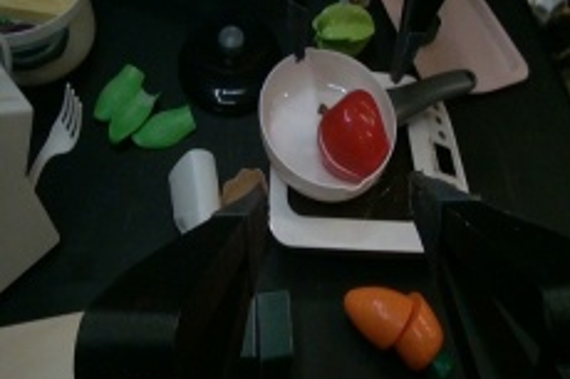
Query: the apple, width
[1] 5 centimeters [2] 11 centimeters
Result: [1] 5 centimeters
